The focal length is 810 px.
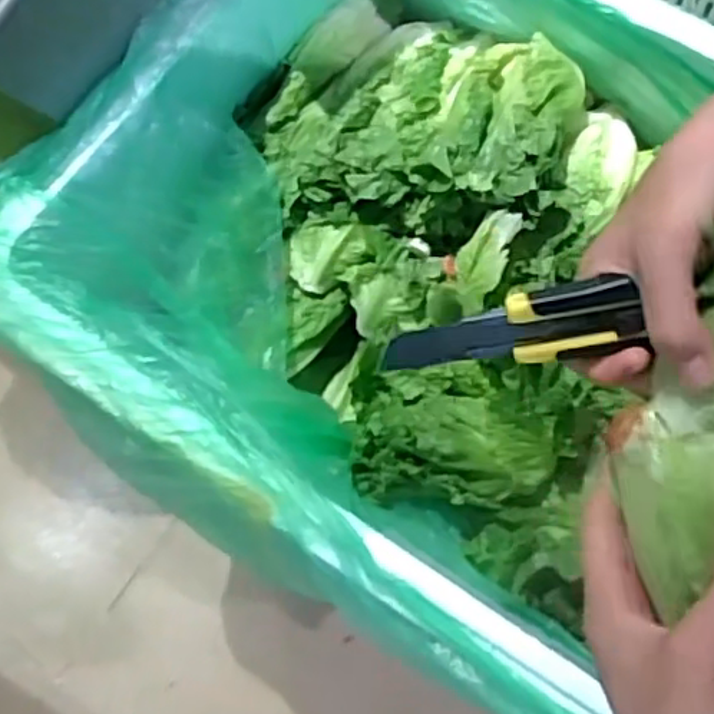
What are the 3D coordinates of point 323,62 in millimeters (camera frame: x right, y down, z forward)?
(-29, -258, 689)

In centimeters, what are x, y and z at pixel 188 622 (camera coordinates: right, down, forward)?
(-20.7, 33.3, 116.2)

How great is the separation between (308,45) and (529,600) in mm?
474

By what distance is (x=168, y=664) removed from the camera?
1.158 meters

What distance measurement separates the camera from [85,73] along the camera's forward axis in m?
0.575

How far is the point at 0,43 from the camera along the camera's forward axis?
507 millimetres

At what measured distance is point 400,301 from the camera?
0.683m

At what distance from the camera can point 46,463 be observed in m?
1.217

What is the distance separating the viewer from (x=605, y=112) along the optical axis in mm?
643

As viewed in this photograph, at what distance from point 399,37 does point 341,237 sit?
187 millimetres

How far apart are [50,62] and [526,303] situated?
1.281ft

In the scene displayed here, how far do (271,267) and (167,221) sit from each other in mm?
96

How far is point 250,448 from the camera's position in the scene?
20.37 inches

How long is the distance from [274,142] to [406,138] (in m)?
0.115

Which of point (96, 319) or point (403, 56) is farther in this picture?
point (403, 56)

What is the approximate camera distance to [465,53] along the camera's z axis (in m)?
0.662

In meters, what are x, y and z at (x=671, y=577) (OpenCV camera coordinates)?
(0.118, 0.081, 0.302)

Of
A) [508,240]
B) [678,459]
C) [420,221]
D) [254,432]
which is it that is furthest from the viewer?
[420,221]

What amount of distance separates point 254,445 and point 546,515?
246mm

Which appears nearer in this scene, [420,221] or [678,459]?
[678,459]

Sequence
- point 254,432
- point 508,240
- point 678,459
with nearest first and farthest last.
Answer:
point 678,459
point 254,432
point 508,240

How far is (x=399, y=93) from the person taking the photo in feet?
2.180

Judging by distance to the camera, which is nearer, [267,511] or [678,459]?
[678,459]
